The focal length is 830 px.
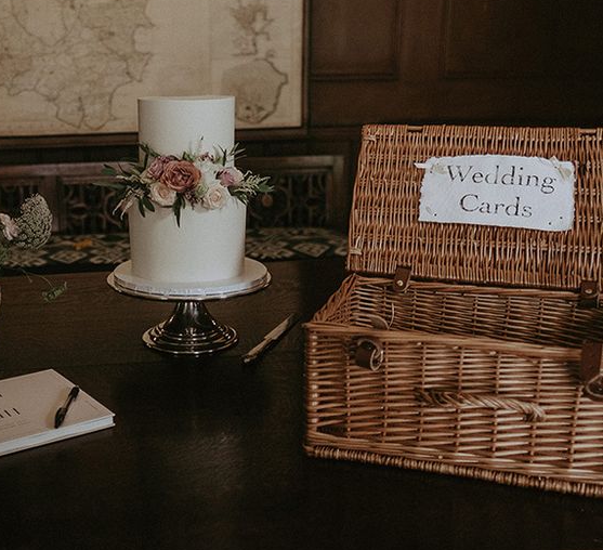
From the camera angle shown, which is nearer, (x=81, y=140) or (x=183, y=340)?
(x=183, y=340)

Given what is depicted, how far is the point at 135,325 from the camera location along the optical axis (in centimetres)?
198

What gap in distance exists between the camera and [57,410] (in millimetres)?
1430

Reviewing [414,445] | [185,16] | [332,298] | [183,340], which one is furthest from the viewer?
[185,16]

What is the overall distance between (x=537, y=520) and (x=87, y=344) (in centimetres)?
108

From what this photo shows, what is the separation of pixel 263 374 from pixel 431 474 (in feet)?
1.67

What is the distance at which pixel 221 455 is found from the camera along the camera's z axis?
134 cm

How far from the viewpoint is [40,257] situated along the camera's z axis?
12.7 feet

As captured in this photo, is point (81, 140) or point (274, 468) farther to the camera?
point (81, 140)

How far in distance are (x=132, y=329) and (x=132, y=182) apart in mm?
423

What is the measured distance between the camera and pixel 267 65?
4.37 meters

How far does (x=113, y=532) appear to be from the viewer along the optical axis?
3.69 feet

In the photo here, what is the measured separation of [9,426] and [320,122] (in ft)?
11.1

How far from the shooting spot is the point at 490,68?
4.61 metres

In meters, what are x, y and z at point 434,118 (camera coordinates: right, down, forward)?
(0.74, -0.87, 4.62)

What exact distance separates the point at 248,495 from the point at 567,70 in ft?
13.3

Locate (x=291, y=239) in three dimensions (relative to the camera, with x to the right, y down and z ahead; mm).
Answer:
(-48, -175, 4161)

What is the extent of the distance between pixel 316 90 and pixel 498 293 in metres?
3.12

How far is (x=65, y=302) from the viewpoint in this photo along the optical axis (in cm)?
217

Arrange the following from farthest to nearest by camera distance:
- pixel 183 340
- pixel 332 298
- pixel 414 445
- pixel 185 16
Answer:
pixel 185 16 > pixel 183 340 > pixel 332 298 > pixel 414 445

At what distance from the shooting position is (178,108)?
166 centimetres

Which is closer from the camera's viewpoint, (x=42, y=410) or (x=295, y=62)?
(x=42, y=410)

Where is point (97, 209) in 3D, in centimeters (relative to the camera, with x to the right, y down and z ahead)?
(-105, -34, 433)
